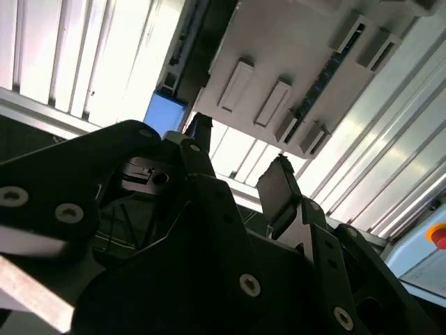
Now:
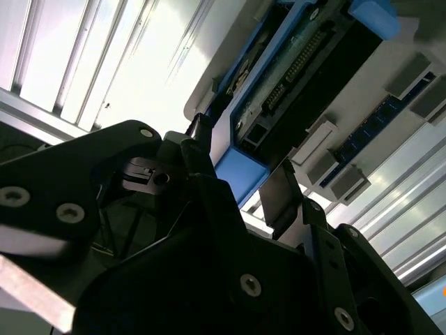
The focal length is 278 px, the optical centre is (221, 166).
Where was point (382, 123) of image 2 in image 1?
[328, 76]
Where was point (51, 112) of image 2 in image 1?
[47, 104]
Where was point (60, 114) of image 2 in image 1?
[55, 105]
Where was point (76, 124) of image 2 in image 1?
[68, 112]
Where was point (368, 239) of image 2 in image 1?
[348, 194]
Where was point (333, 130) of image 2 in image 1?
[288, 90]
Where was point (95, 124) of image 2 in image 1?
[84, 111]
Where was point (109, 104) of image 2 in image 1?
[94, 92]
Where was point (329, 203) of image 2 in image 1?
[303, 162]
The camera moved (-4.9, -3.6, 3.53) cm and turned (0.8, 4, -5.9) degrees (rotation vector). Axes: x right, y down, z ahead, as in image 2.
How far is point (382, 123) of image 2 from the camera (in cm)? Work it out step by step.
Same point in image 1: (328, 76)
Lens distortion: small
With the camera's turn undone = (328, 76) rotated by (-0.8, -4, 5.9) degrees = (314, 93)
Parallax in x = 314 − 382 = -68 px
Pixels from centre = 314 − 221 = 93 px
Depth = (focal length × move right − pixels from centre × move ahead) / parallax = (278 × (-4.9) − 93 × 3.53) / (-68) = (-1362.2 − 328.29) / (-68) = -1690.49 / (-68) = 24.9 cm
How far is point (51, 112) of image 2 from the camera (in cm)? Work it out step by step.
Same point in image 1: (47, 104)
Lens distortion: small
With the camera's turn undone = (47, 104) rotated by (-0.8, -4, 5.9) degrees = (27, 86)
Parallax in y = 86 − 112 = -26 px
Pixels from centre = 86 − 166 = -80 px
Depth = (focal length × move down − pixels from centre × move ahead) / parallax = (278 × (-3.6) − (-80) × 3.53) / (-26) = (-1000.8 − (-282.4)) / (-26) = -718.4 / (-26) = 27.6 cm
